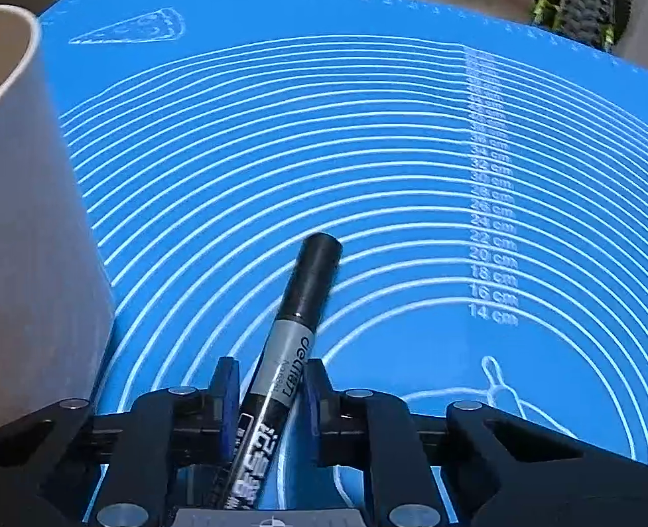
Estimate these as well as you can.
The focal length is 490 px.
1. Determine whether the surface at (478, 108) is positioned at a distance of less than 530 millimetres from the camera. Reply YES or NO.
YES
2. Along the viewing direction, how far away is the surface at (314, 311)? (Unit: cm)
approximately 17.2 centimetres
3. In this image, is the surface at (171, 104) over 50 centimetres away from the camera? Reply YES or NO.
NO
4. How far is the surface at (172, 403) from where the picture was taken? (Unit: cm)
approximately 9.1 centimetres
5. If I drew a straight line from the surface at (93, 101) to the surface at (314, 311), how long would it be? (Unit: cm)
approximately 18.7 centimetres
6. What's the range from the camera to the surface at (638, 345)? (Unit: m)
approximately 0.184 metres
